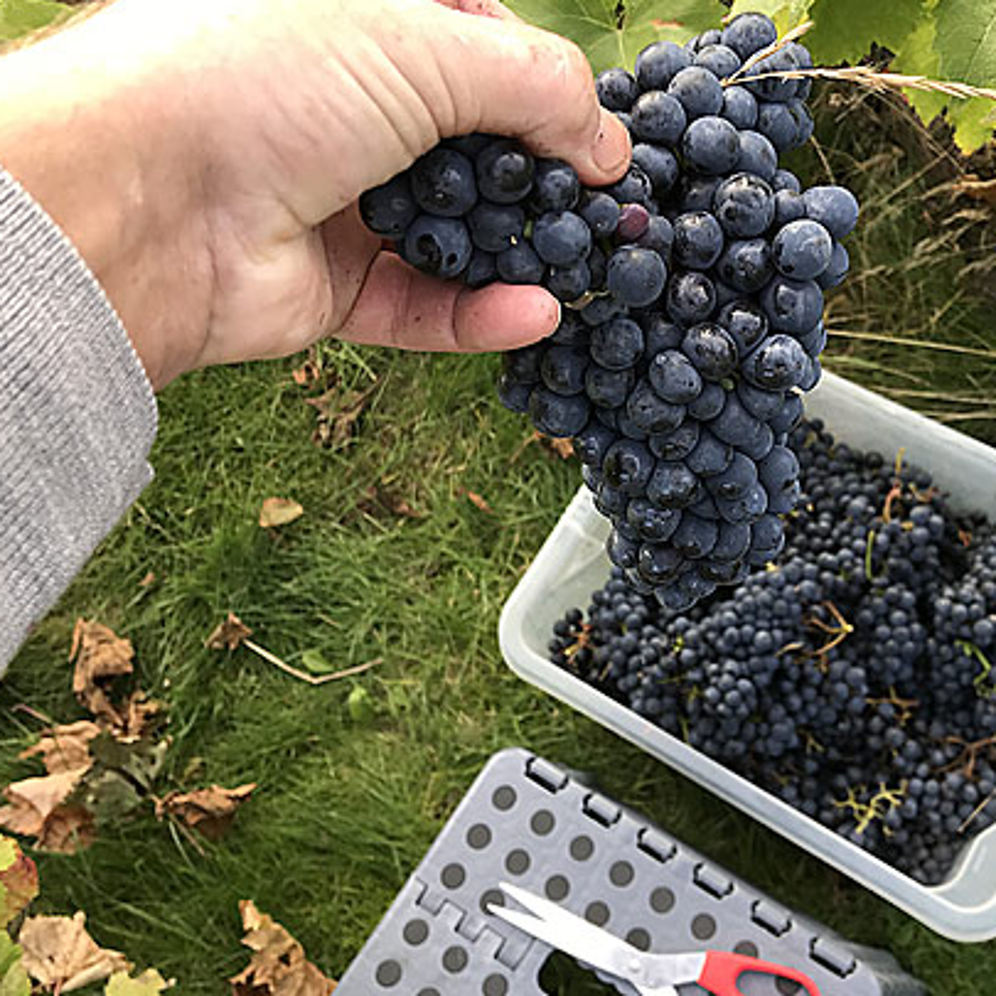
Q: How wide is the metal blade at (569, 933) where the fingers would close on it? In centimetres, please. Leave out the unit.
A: 1.8
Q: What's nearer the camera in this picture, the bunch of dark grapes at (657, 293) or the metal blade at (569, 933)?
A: bunch of dark grapes
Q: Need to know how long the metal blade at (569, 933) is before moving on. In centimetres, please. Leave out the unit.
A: 7.5
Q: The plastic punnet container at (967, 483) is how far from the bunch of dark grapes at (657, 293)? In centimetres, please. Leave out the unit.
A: 46.9
